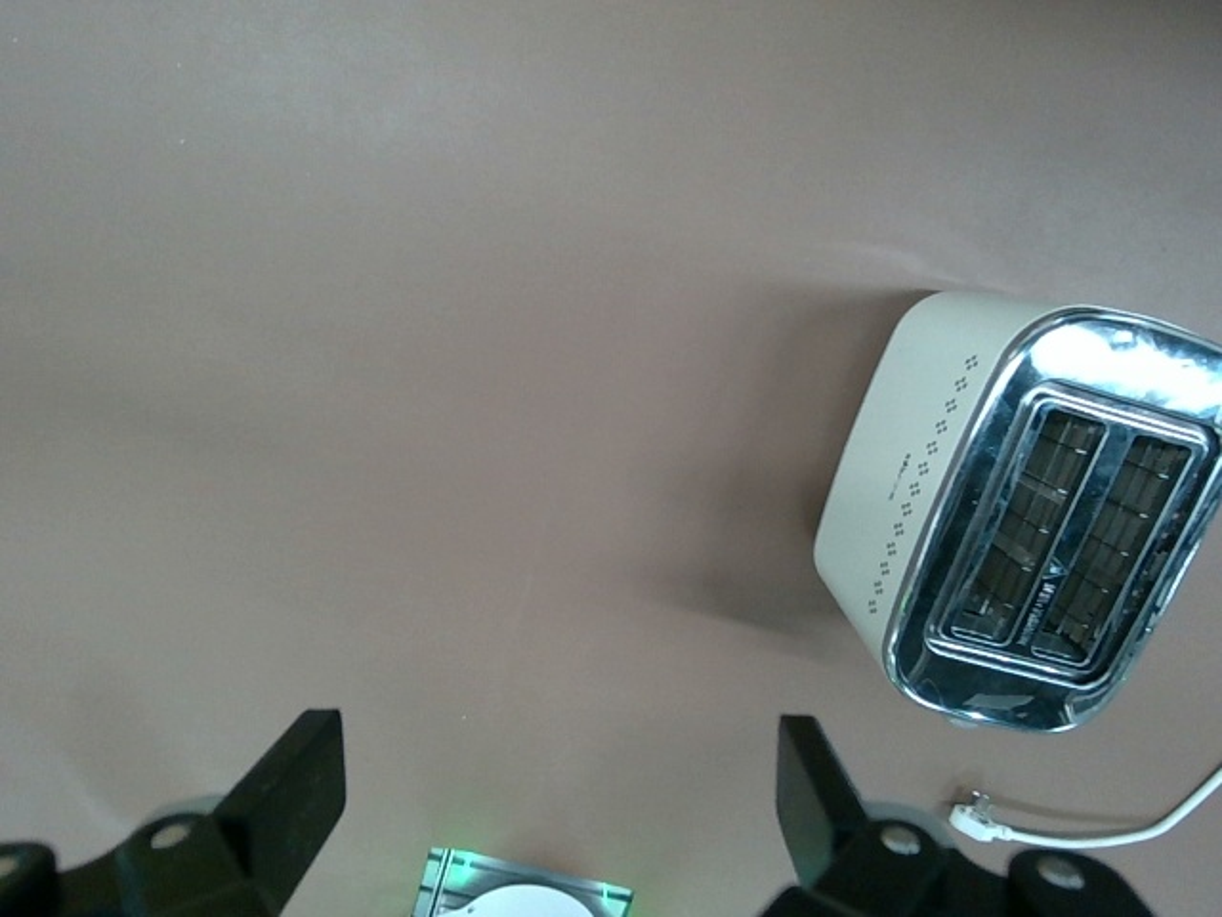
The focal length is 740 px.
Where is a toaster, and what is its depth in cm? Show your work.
Pixel: (1020, 507)
Edges: (937, 709), (1097, 309)
Size in the image = √((1097 - 937)² + (709 - 309)²) = 431 px
Physical size ≈ 24.4 cm
Depth = focal length · physical size / size in the image = 740 · 24.4 / 431 = 41.9 cm
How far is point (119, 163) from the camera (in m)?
0.511
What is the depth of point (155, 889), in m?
0.094
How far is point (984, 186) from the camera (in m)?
0.525
